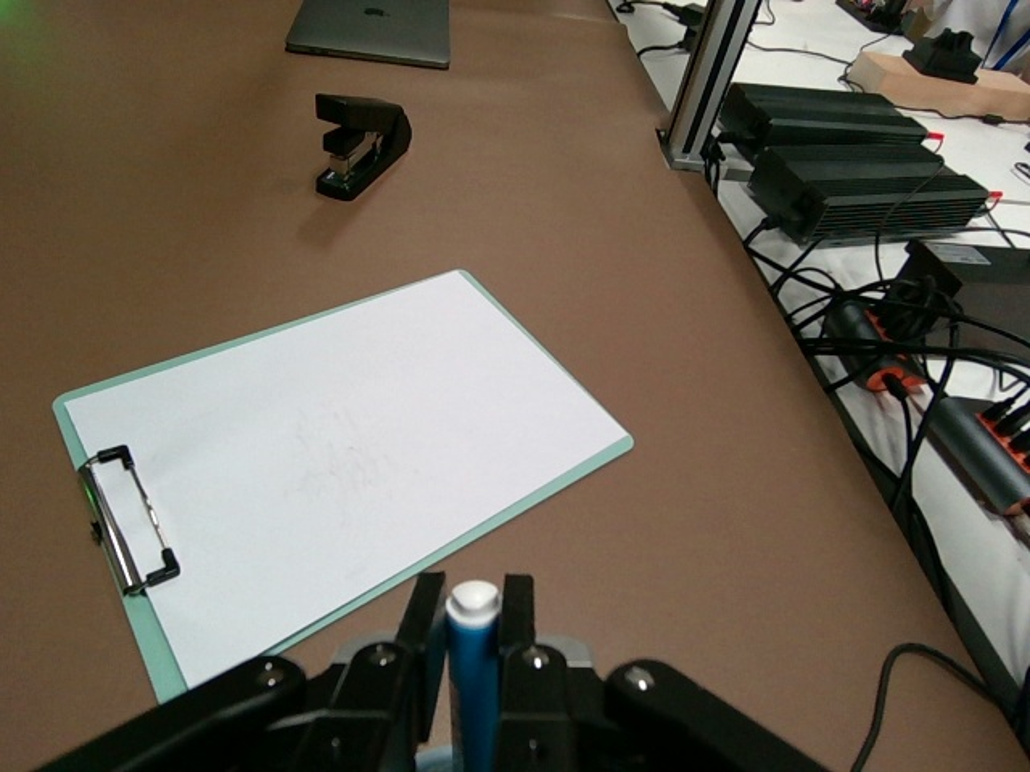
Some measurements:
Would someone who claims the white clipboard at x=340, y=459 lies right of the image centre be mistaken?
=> yes
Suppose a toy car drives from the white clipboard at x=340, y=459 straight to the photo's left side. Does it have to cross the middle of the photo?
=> no
